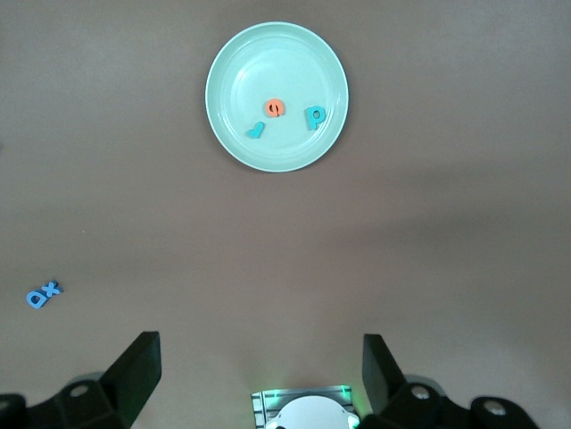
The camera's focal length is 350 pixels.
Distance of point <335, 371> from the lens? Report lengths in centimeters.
about 65.3 cm
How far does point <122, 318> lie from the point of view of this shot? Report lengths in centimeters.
about 61.5 cm
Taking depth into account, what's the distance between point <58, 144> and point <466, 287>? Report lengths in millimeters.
about 702 mm
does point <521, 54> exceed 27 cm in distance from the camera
yes
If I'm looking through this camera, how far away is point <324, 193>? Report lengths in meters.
about 0.543 m
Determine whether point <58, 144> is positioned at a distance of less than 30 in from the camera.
yes
